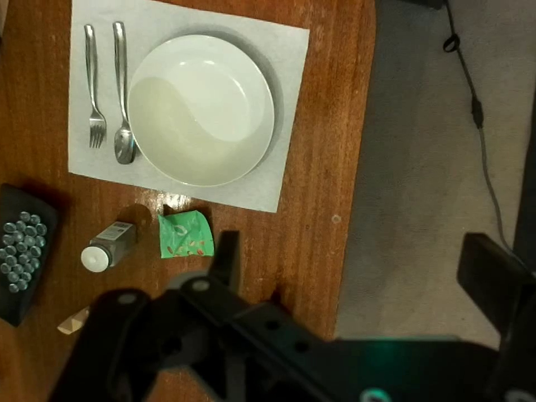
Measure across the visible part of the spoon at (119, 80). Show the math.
True size ≈ 21.1 cm
Edge pixels: (115, 22), (126, 164)
Apparent size = √((126 − 115)² + (164 − 22)²) = 142 px
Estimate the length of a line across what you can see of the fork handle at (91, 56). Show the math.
True size ≈ 11.9 cm
Edge pixels: (90, 24), (93, 106)
Apparent size = √((93 − 90)² + (106 − 24)²) = 82 px
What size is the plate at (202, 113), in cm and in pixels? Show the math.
True size ≈ 21.7 cm
Edge pixels: (201, 35), (201, 186)
Apparent size = 186 − 35 = 151 px
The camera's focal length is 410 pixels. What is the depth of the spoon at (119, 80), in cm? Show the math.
Distance from the camera = focal length × true size / apparent size = 410 × 21.1 / 142 = 60.9 cm
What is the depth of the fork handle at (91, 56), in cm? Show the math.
Distance from the camera = focal length × true size / apparent size = 410 × 11.9 / 82 = 59.5 cm
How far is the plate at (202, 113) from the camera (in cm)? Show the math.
Distance from the camera = focal length × true size / apparent size = 410 × 21.7 / 151 = 58.9 cm
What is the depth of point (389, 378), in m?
0.080
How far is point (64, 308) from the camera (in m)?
0.762
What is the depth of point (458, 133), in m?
1.313
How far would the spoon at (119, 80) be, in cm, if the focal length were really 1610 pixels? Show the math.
Distance from the camera = focal length × true size / apparent size = 1610 × 21.1 / 142 = 239.2 cm
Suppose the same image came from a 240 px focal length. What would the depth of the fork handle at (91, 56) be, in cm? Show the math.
Distance from the camera = focal length × true size / apparent size = 240 × 11.9 / 82 = 34.8 cm
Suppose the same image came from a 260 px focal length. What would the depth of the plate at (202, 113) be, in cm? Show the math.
Distance from the camera = focal length × true size / apparent size = 260 × 21.7 / 151 = 37.4 cm
